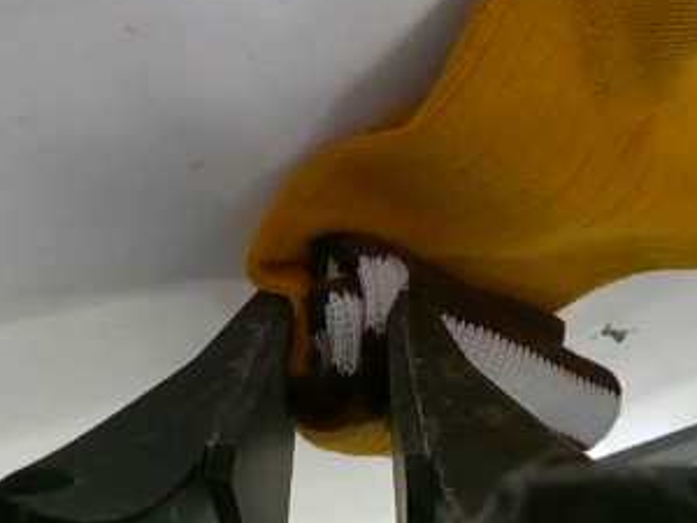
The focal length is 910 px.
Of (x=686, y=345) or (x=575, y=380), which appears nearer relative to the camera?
(x=575, y=380)

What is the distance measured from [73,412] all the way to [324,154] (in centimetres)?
6.9

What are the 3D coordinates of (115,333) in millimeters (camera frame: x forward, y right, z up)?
(154, -39, -12)

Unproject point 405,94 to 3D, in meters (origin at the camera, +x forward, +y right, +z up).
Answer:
(0.136, 0.009, 0.025)

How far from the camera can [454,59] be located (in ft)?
0.42

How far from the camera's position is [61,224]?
0.13m

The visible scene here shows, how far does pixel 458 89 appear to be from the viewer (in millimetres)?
131

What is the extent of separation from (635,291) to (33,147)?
0.14 m

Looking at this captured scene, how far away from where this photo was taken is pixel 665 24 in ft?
0.42

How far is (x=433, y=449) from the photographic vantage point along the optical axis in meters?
0.08

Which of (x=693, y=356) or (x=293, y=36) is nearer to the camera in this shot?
(x=293, y=36)

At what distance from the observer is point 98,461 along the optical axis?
8.1 cm

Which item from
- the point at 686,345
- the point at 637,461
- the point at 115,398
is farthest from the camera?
the point at 637,461

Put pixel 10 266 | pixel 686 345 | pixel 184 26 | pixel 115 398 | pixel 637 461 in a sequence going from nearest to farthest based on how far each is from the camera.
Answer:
pixel 184 26 → pixel 10 266 → pixel 115 398 → pixel 686 345 → pixel 637 461

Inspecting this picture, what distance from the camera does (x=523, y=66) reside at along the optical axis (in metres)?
0.13

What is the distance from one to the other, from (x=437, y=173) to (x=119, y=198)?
4.9 cm

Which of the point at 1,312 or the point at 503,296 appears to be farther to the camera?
the point at 503,296

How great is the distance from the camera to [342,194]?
5.66 inches

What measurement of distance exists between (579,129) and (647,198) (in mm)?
25

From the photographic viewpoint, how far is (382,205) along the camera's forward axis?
0.15 meters

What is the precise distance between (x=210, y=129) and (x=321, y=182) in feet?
0.07

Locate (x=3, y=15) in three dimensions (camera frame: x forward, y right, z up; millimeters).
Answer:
(104, -40, 28)
